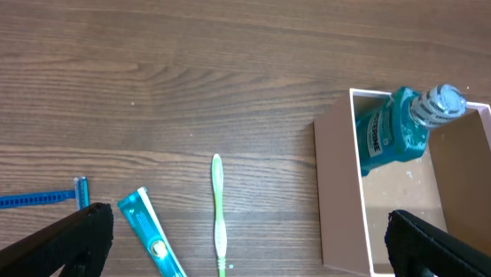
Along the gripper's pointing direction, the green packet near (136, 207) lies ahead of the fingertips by 17.2 centimeters.
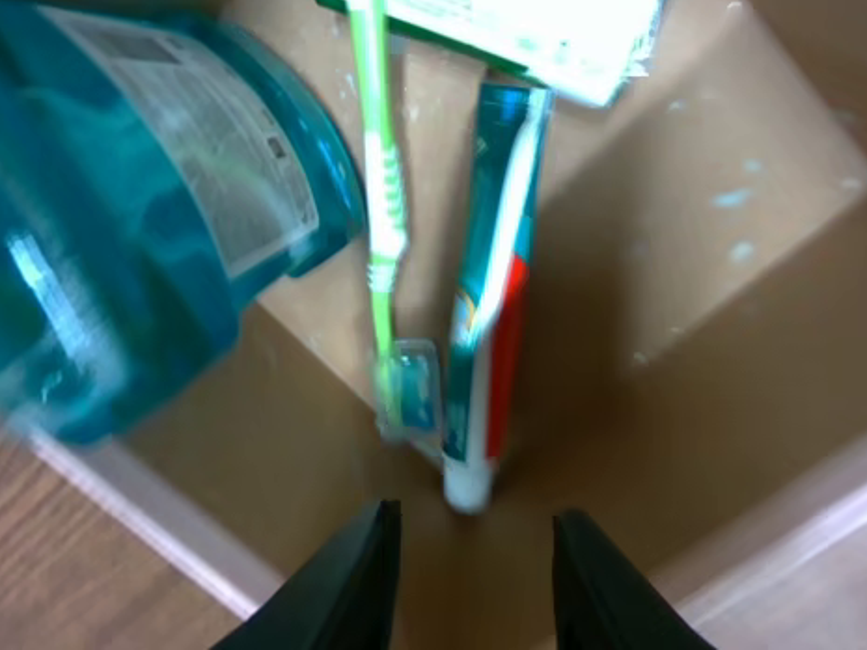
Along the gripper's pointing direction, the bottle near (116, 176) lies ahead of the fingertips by 2.0 centimeters.
